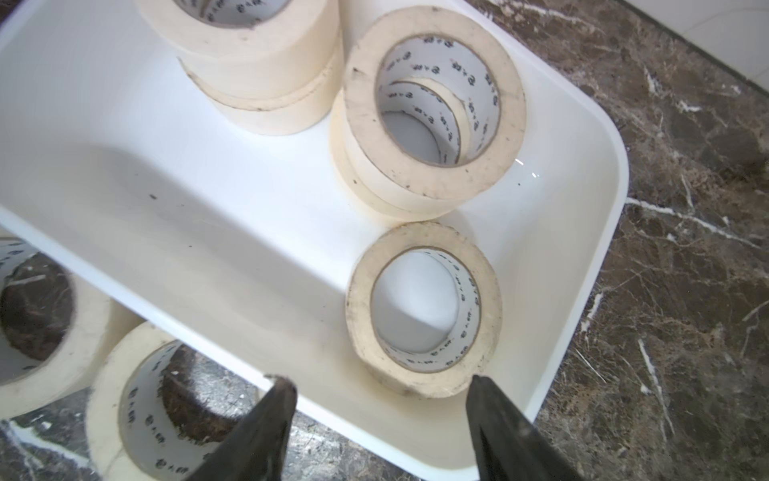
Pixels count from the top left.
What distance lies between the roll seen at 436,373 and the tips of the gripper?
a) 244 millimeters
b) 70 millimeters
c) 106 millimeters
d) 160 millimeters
c
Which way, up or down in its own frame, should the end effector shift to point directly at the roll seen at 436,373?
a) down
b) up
a
